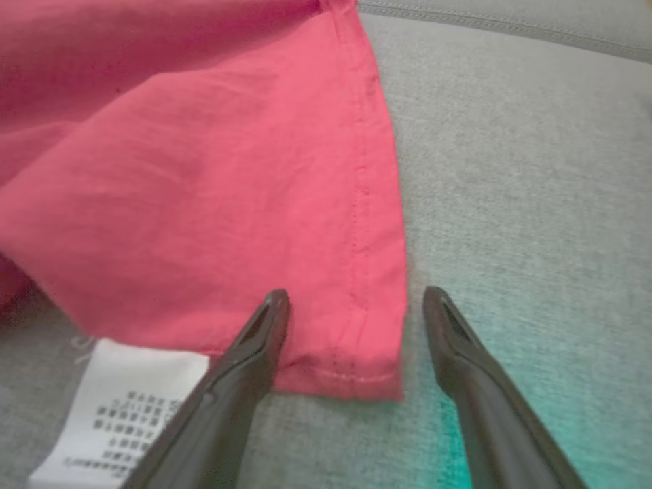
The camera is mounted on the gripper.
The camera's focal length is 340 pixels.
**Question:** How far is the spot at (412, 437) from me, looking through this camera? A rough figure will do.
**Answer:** 3 inches

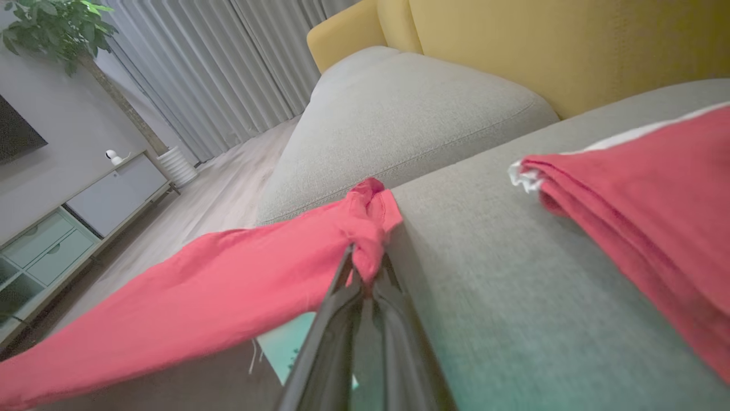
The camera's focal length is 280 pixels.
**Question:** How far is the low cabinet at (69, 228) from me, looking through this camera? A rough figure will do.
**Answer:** 68 inches

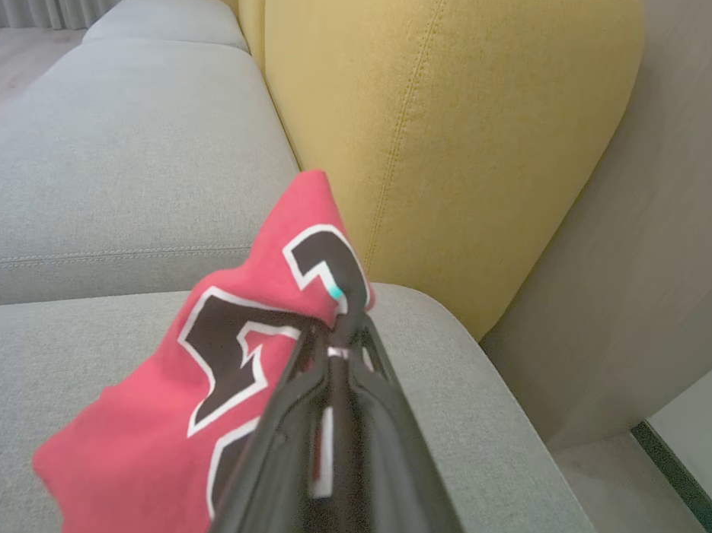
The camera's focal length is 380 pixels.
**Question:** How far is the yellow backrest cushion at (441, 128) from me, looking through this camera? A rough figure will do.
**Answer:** 16 inches

